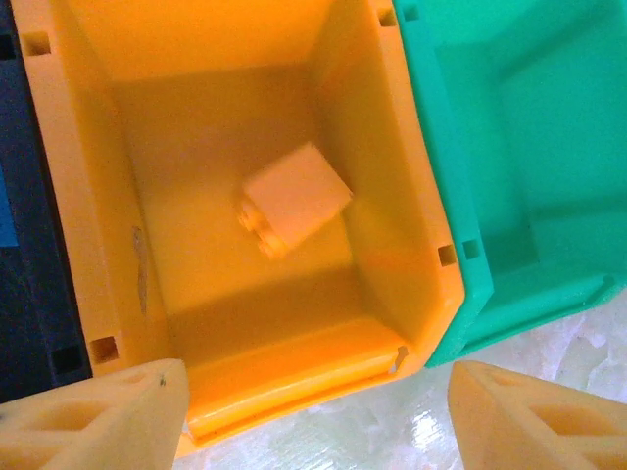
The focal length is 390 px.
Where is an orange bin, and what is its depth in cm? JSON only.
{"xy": [168, 100], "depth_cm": 18.9}
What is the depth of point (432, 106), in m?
0.139
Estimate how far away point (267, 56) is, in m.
0.194
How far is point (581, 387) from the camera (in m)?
0.244
